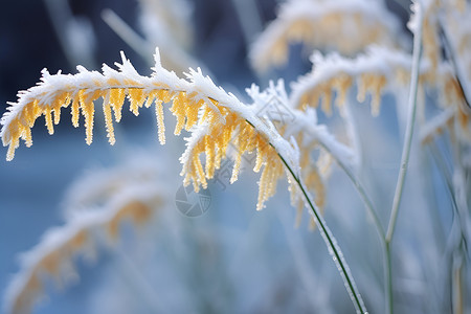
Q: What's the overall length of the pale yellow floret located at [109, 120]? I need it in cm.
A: About 1.2 cm
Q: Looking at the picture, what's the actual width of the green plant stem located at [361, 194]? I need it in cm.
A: About 0.2 cm
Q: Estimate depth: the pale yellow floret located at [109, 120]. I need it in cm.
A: About 17.7 cm
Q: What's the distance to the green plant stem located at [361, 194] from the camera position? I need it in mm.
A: About 208 mm
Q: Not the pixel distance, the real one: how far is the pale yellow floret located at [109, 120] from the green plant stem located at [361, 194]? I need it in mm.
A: About 74 mm
